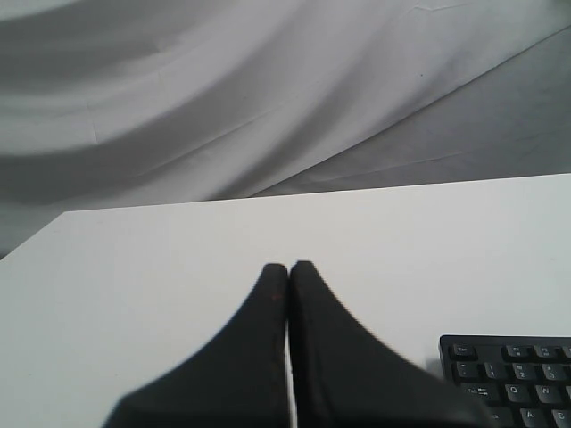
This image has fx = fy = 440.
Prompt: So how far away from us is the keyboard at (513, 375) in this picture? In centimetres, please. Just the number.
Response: 29.2

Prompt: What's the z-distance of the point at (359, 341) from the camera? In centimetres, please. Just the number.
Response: 7.7

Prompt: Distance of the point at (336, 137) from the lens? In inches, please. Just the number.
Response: 45.5

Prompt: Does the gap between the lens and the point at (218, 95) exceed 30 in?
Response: yes

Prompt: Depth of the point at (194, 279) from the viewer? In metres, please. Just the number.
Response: 0.499

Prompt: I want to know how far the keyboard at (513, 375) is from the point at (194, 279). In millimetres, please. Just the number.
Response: 326

